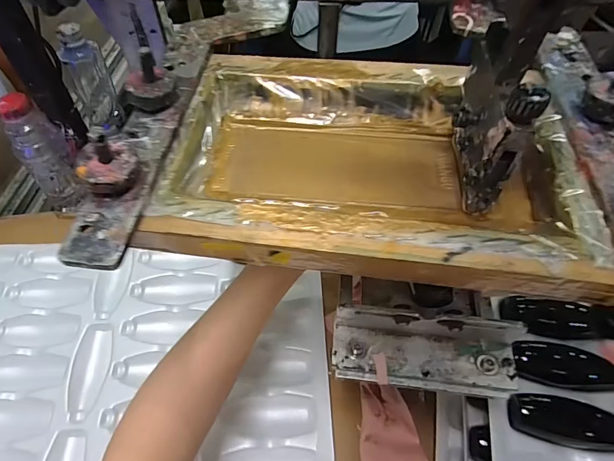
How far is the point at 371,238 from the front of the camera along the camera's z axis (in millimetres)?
202

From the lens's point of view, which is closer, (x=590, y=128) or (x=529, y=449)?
(x=590, y=128)

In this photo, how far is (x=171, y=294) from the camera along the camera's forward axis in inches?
19.75

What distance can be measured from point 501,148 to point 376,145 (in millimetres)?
91

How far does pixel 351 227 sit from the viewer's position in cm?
20.6

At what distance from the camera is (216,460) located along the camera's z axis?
1.283 ft

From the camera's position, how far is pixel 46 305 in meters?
0.486

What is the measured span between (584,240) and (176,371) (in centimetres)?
26.6

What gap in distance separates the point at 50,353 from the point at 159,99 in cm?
37.8

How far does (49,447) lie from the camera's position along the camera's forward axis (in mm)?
396

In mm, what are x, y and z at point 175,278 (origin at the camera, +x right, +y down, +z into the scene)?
(-174, 64, 514)

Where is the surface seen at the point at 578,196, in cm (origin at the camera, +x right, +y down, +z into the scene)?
(14.0, -1.8, 21.9)

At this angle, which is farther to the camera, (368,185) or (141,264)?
(141,264)

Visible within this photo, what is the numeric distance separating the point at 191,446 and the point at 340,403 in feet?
0.653

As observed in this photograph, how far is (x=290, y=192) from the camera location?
0.252 m

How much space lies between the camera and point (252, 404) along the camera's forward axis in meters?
0.421

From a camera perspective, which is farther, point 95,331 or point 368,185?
point 95,331

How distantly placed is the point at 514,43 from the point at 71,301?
52.9 centimetres

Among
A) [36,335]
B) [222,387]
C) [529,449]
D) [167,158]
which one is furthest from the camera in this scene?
[36,335]

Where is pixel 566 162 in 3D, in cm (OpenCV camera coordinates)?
(14.3, -3.7, 23.4)

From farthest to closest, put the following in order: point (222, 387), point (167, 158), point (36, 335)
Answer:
point (36, 335) > point (222, 387) > point (167, 158)

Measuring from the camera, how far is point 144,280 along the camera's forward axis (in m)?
0.510

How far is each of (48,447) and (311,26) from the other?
1.199 meters
